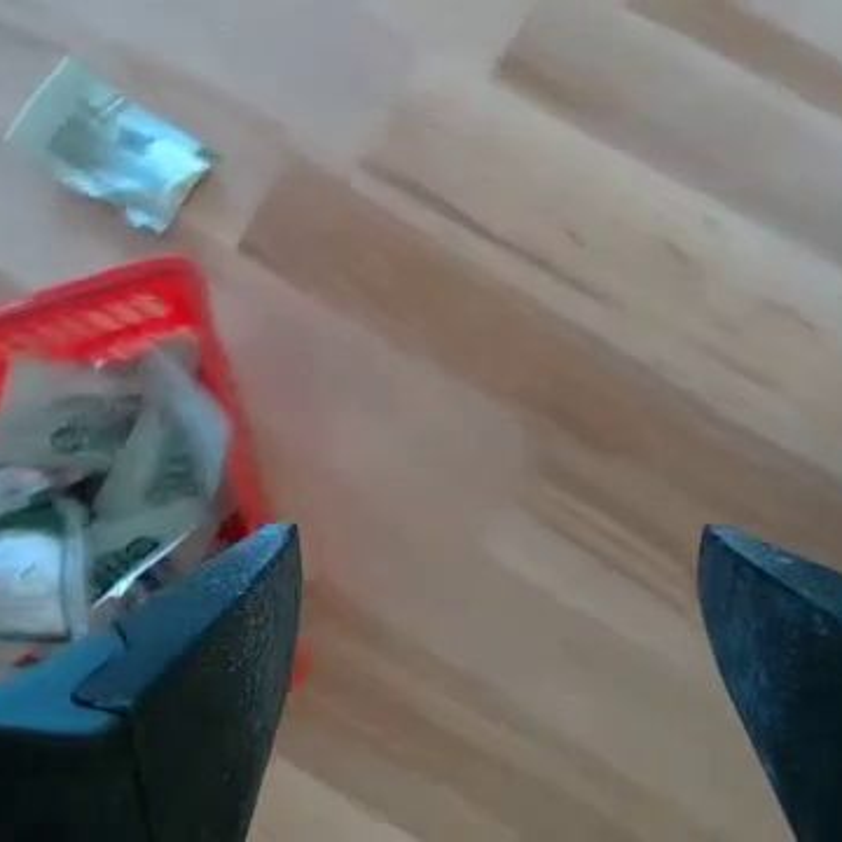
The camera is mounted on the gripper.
Query: Which direction in the picture, right or left, would the small pale green-and-white wrinkly packet seen at column 122, row 155 travel if it were pushed directly away from the gripper?
Result: Left
Query: Should a centred tool travel away from or towards the left side of the frame to grab the small pale green-and-white wrinkly packet seen at column 122, row 155?
Result: Towards
